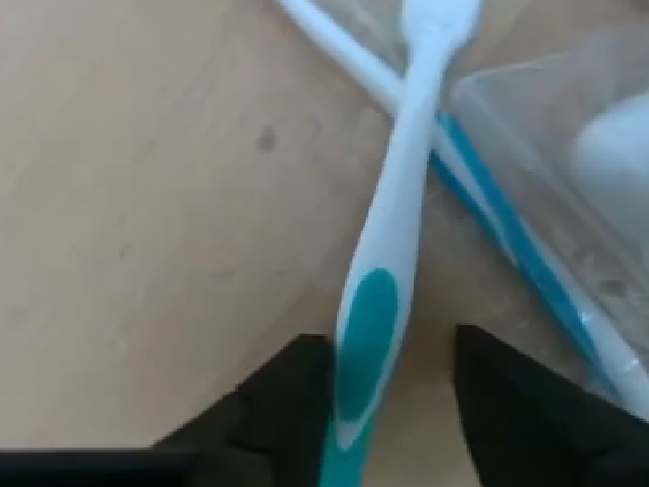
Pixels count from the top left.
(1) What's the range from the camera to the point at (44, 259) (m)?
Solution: ~0.113 m.
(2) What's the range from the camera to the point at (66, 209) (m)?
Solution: ~0.111 m.
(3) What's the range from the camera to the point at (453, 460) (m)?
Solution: ~0.108 m.
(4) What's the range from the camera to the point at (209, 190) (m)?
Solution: ~0.108 m.
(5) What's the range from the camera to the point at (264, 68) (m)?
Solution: ~0.106 m.
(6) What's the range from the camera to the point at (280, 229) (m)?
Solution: ~0.108 m.
